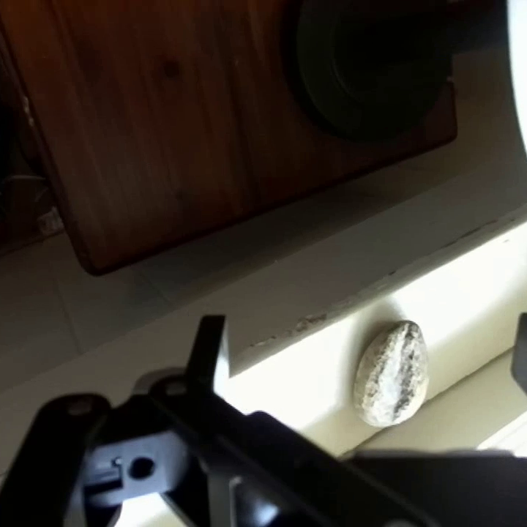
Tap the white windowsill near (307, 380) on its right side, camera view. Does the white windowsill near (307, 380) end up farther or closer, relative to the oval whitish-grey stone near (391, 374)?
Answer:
farther
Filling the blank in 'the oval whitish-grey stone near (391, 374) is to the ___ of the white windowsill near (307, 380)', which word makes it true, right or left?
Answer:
right
